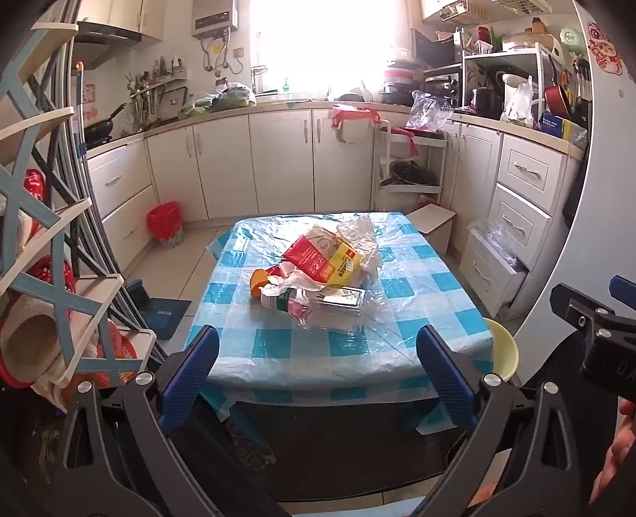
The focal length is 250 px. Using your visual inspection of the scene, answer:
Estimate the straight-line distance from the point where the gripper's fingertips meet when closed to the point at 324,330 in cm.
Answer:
24.1

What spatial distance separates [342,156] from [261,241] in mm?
1003

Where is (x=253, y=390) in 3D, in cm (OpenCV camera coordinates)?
(-8.4, 17.8, 29.0)

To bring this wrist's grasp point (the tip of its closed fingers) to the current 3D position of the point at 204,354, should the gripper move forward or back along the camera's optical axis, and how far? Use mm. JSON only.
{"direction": "back", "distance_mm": 38}

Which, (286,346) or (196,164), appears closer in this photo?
(286,346)

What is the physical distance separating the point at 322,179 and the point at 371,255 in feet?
3.723

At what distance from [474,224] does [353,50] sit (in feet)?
5.189

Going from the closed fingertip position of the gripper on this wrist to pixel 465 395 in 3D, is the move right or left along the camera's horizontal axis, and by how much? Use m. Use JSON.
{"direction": "right", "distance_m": 0.051}

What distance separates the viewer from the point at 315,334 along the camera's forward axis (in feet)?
1.161

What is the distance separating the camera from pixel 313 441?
1.768 feet

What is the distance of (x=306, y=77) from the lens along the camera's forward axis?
1492 mm

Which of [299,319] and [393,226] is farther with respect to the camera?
[393,226]

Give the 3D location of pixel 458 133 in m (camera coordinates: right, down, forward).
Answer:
(0.724, -0.637, 0.970)

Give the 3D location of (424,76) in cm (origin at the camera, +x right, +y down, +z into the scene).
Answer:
(82.5, -138.8, 134.3)

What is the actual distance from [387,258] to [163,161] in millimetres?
1520

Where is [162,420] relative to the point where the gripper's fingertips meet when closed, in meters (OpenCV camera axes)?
(-0.048, 0.016, -0.078)

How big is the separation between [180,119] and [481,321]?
5.570 feet

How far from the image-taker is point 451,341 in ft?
1.035

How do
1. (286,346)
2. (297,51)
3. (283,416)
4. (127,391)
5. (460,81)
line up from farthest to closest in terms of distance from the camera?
(297,51) > (460,81) > (283,416) > (286,346) > (127,391)

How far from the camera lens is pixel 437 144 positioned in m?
1.091

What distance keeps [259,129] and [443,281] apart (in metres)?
1.278

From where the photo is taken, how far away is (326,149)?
1340mm

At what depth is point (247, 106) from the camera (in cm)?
119.9

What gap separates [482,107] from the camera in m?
0.906

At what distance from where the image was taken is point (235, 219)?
1.568 m

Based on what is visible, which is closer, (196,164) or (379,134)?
(379,134)

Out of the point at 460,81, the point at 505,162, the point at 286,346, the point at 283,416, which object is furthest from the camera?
the point at 460,81
